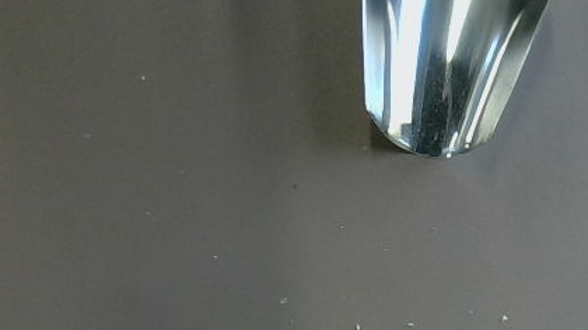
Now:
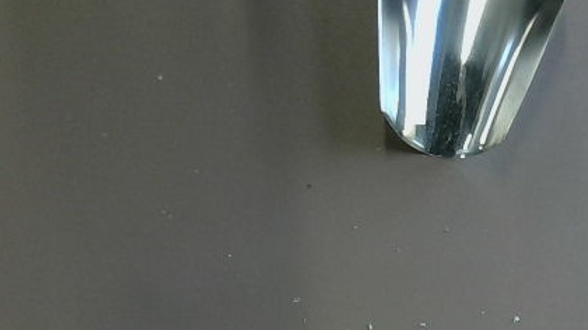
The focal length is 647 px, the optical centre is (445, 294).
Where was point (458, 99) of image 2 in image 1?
[444, 98]
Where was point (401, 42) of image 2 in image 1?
[385, 41]
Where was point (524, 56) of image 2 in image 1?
[510, 54]
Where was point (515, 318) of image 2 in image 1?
[504, 317]
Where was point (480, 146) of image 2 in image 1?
[467, 144]
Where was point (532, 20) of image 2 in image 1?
[518, 17]
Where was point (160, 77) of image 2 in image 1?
[143, 77]
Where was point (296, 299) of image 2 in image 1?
[282, 300]
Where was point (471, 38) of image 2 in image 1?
[456, 36]
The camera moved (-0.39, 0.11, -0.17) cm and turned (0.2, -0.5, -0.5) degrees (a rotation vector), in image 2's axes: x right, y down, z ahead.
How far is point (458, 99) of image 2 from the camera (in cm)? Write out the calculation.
Match in image 1: (444, 98)
Lens distortion: small
Without the rotation = (444, 98) rotated by (-0.2, 0.5, 0.5) degrees = (451, 100)
Shift in x = 451 - 458 = -7 px, too small to triangulate
Depth by eye: about 34.0 cm
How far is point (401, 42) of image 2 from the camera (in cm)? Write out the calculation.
Match in image 1: (385, 41)
Lens distortion: small
Without the rotation = (385, 41) rotated by (-0.2, 0.5, 0.5) degrees = (393, 43)
Shift in x = 393 - 401 = -8 px, too small to triangulate
Depth by eye: about 32.7 cm
